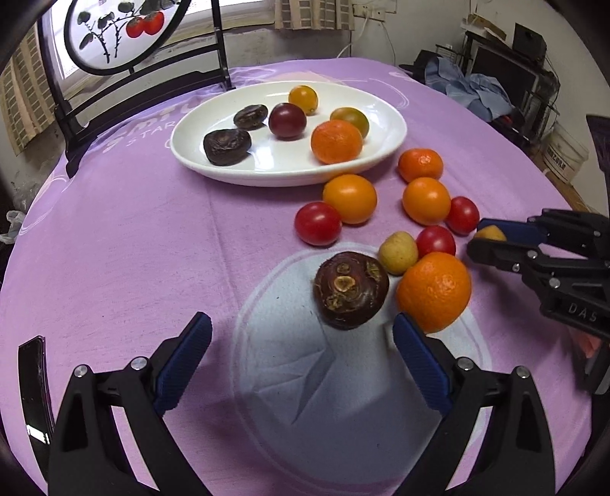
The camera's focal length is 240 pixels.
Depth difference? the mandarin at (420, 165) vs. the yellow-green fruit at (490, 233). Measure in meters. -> My estimate is 0.052m.
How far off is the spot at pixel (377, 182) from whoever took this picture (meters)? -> About 0.197m from the camera.
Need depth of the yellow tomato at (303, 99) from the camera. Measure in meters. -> The camera is 0.243m from the yellow tomato at (303, 99).
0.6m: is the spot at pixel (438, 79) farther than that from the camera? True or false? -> True.
